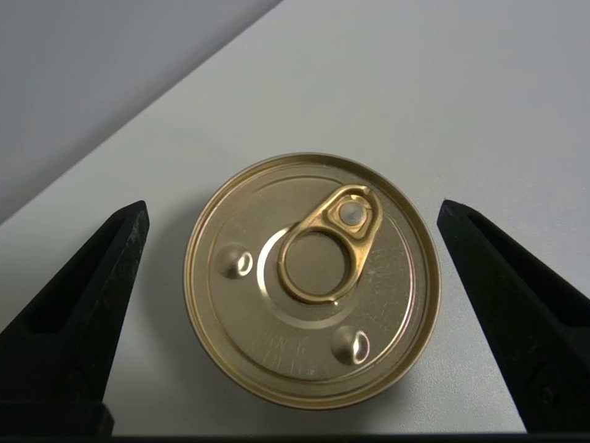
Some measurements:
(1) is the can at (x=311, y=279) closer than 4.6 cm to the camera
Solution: No
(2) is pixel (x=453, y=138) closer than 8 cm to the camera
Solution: No
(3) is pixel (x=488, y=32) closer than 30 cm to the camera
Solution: Yes
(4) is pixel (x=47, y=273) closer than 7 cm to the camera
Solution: No
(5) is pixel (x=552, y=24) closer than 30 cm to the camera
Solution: Yes
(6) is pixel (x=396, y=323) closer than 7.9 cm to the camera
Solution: No
